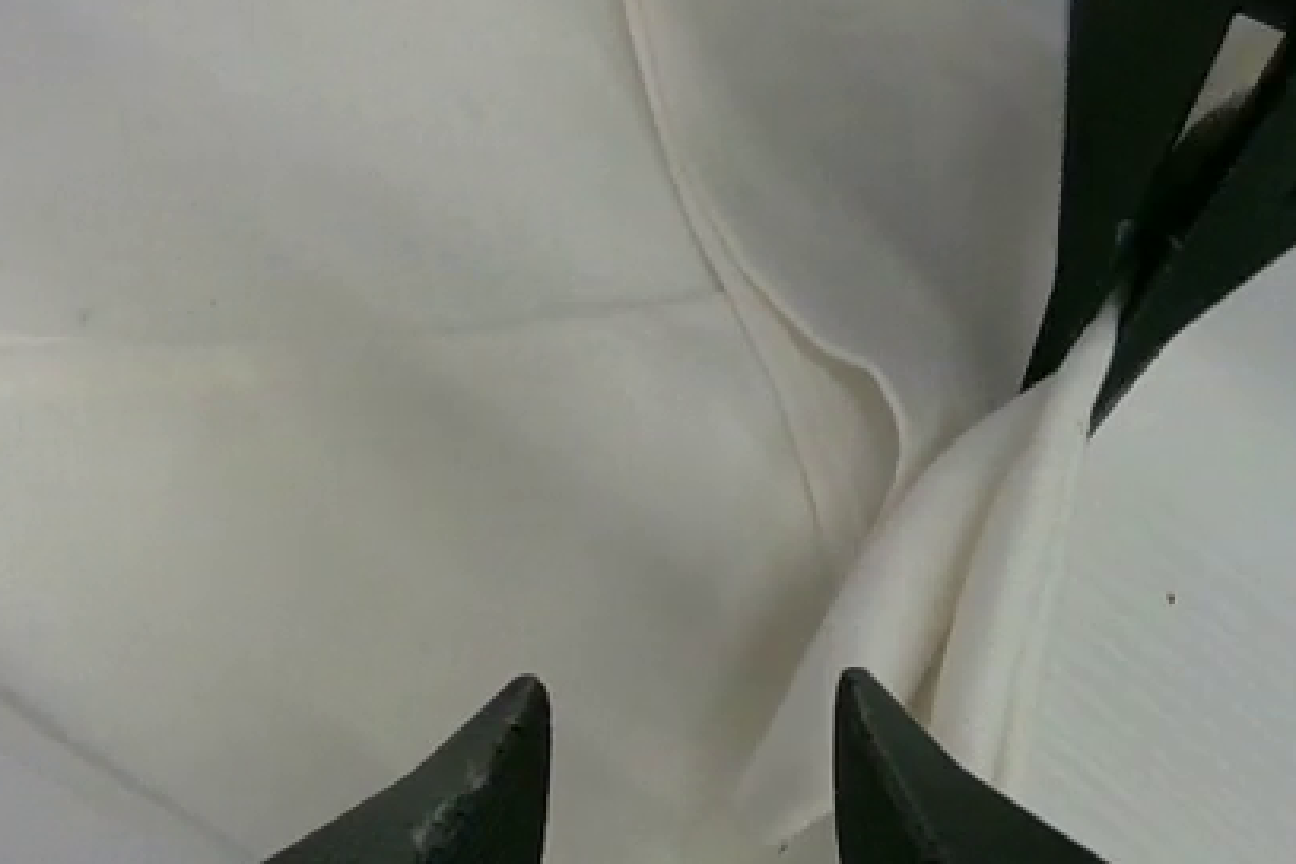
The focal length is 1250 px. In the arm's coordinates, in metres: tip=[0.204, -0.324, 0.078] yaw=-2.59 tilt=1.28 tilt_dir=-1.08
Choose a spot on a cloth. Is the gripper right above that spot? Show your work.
Cloth: pixel (306, 262)
Going straight down, the gripper lands at: (611, 807)
Offset right in the picture: about -0.061 m
Offset up in the picture: about 0.100 m
Picture right, in the arm's axes = (cos(yaw), sin(yaw)) = (cos(-2.59), sin(-2.59)) = (-0.852, -0.524)
Picture up, in the arm's axes = (-sin(yaw), cos(yaw)) = (0.524, -0.852)
Move = offset right * picture right + offset up * picture up = -0.061 * (-0.852, -0.524) + 0.100 * (0.524, -0.852) = (0.104, -0.053) m
Goal = tip + move = (0.204, -0.324) + (0.104, -0.053) = (0.308, -0.377) m
Length of the move = sqrt(0.104^2 + (-0.053)^2) = 0.117 m
Lined up (within 0.02 m)? 0.117 >= 0.02, so no
